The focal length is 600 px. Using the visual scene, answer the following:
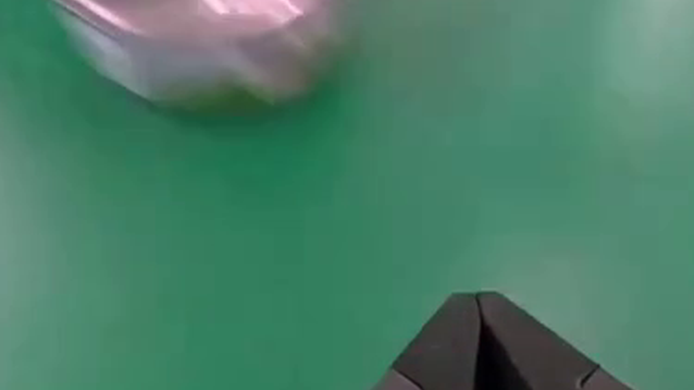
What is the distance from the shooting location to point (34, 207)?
0.568 feet

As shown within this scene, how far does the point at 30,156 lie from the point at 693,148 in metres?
0.190

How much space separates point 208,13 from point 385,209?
70mm

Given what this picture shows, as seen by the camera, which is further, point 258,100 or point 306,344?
point 258,100

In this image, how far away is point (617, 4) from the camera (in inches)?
7.73

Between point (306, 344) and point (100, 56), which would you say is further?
point (100, 56)

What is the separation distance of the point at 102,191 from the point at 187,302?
4.4 cm

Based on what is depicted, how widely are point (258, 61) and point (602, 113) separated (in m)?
0.100

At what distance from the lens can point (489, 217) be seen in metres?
0.156

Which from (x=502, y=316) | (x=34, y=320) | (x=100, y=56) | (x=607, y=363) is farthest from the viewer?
(x=100, y=56)

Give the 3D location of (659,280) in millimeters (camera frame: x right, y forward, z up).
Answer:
(79, 141, -21)

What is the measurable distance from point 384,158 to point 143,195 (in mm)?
66

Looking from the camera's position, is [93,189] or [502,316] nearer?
[502,316]

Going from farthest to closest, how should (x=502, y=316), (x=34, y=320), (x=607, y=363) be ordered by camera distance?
1. (x=34, y=320)
2. (x=607, y=363)
3. (x=502, y=316)

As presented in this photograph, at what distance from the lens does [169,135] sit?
183 millimetres

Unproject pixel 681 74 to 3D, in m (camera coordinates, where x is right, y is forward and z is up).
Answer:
(0.105, 0.177, 0.038)

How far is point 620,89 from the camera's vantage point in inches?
6.93

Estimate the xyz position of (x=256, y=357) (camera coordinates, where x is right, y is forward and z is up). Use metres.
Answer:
(-0.021, 0.143, -0.038)

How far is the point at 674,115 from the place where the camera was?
169 millimetres

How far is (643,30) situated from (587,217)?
78 millimetres

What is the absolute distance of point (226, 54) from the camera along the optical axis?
0.164 metres

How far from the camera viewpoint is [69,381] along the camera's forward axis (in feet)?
0.477

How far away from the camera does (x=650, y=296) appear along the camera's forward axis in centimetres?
13.9
